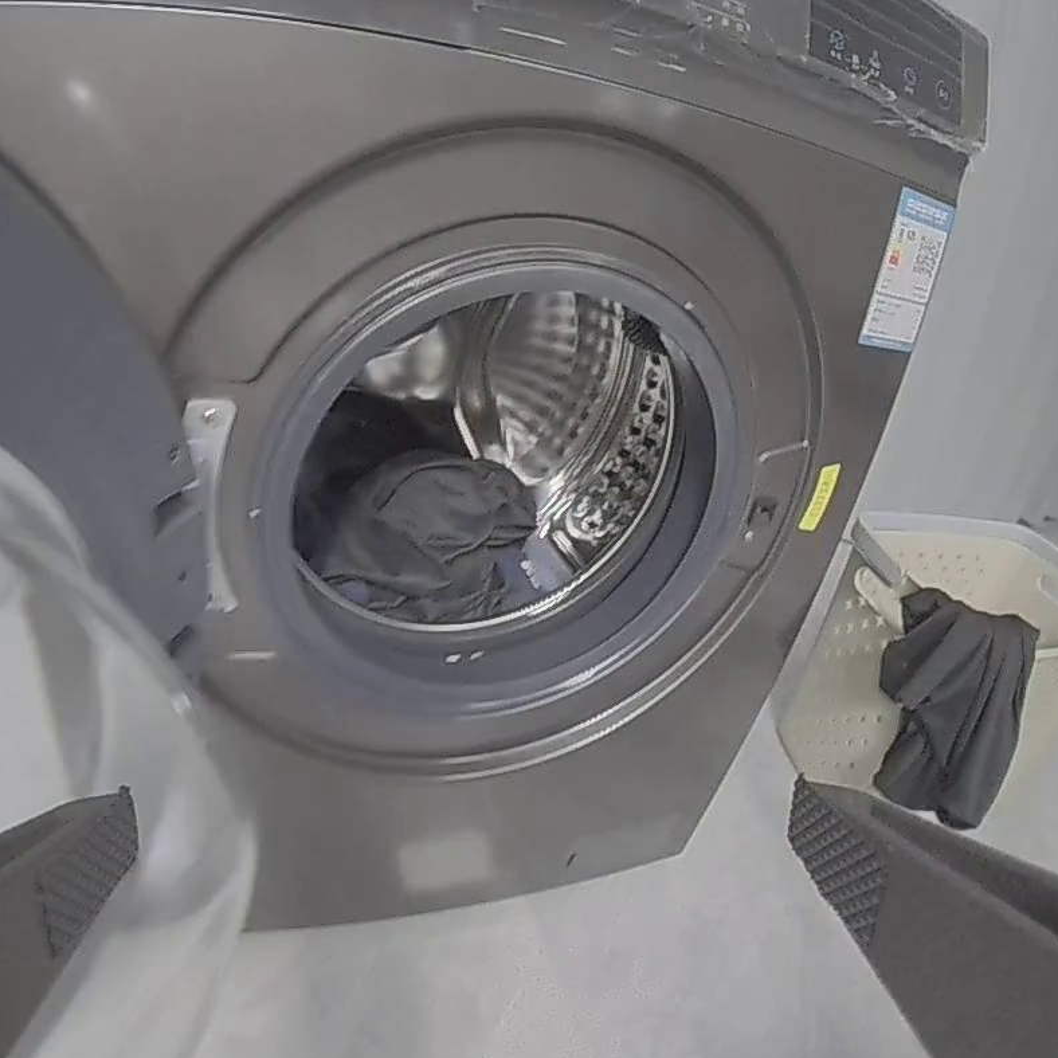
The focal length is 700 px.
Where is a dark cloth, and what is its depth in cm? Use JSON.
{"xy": [418, 540], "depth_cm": 59.2}
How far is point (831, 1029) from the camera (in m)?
0.509
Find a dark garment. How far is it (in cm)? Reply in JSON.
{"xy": [955, 669], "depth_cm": 58.9}
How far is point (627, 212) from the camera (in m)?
0.363
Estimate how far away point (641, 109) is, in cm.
32.6
